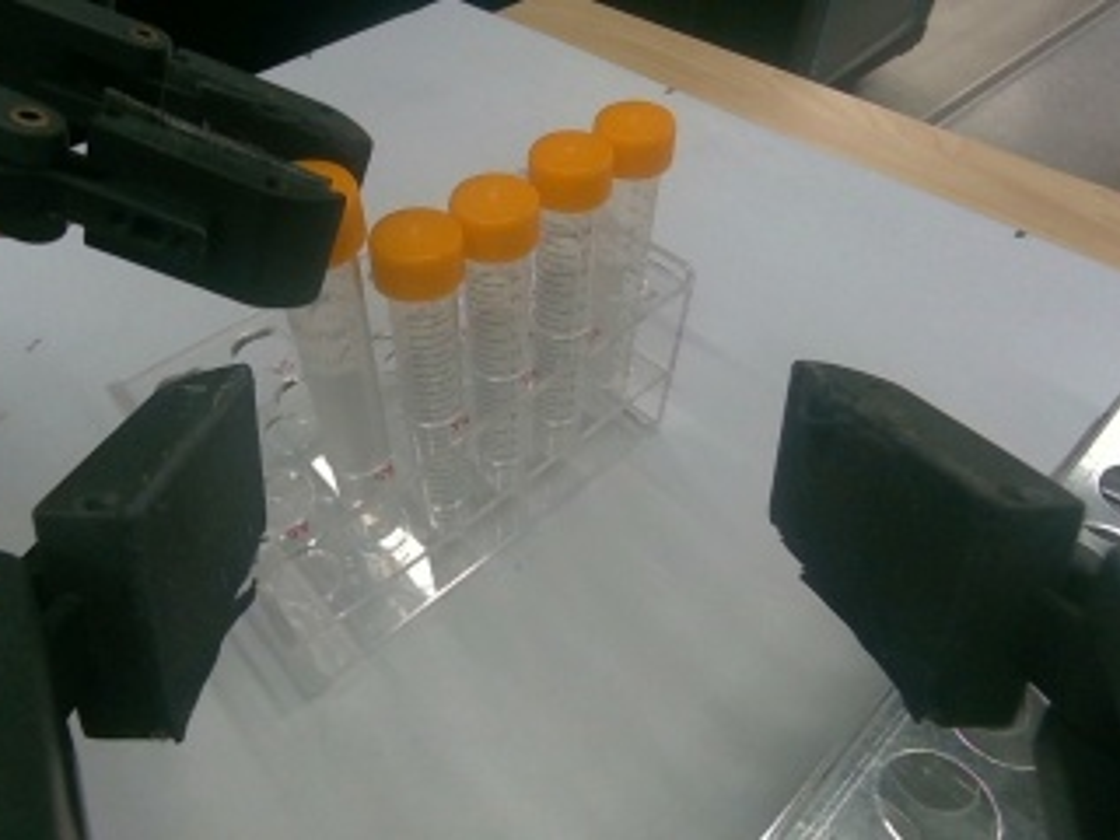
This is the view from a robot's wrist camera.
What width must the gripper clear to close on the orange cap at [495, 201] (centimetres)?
1.8 cm
